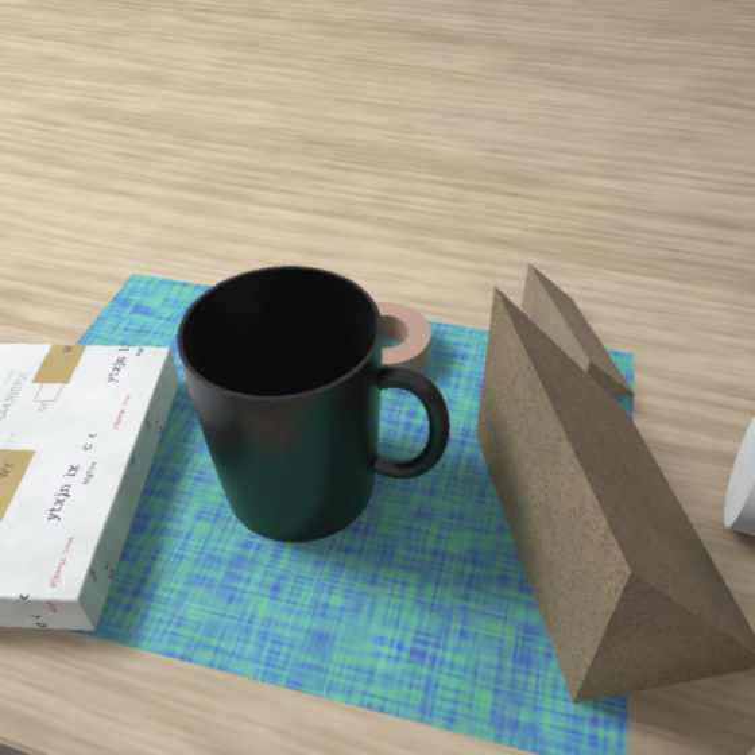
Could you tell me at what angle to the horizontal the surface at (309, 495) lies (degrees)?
87 deg
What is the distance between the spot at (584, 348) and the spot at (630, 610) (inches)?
7.7 inches
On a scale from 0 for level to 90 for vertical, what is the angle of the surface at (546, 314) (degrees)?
90 deg
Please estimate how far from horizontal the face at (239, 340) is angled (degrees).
88 deg
